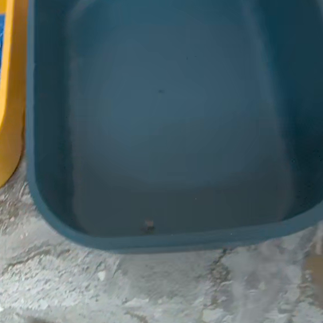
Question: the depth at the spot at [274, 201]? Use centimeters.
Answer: 27 centimeters

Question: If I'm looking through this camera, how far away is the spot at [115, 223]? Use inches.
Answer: 11 inches

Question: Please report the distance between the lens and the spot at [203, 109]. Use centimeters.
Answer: 30 centimeters

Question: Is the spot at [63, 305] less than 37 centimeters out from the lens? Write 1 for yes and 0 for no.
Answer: 1

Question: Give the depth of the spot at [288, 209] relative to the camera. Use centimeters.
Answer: 26 centimeters

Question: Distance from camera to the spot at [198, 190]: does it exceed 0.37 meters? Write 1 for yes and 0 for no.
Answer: 0

